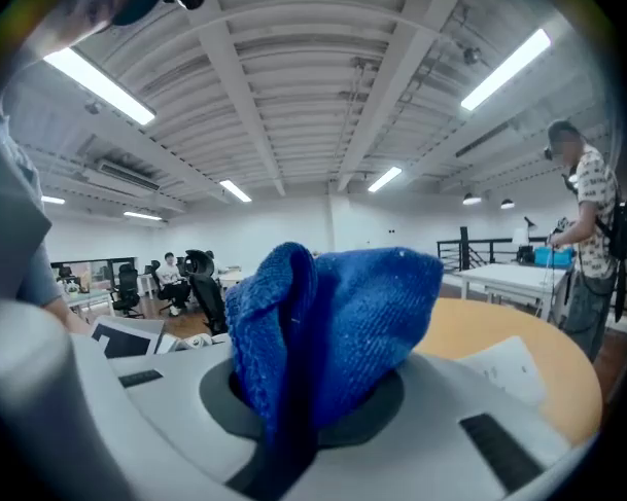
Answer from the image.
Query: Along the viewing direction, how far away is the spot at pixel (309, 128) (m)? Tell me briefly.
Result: Looks like 1.99 metres.
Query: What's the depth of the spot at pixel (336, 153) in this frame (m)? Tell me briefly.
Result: It's about 2.76 metres away.
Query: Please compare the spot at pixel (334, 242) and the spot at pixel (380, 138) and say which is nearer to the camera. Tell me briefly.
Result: Closer: the spot at pixel (380, 138)
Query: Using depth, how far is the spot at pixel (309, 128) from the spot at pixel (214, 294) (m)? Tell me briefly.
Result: About 2.50 metres, straight-line.
